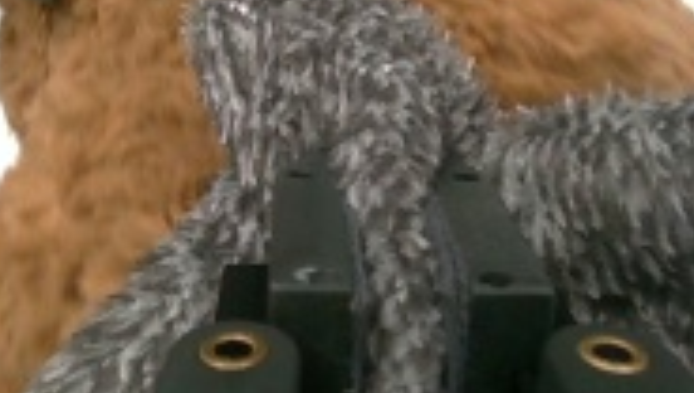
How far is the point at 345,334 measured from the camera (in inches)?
3.12

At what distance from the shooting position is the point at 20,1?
19.4cm

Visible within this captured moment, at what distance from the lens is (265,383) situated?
2.69 inches

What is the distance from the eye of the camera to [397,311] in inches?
3.46

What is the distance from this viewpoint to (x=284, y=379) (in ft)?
0.227

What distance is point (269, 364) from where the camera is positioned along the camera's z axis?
0.232ft

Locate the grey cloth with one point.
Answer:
(627, 217)

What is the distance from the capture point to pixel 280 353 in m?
0.072
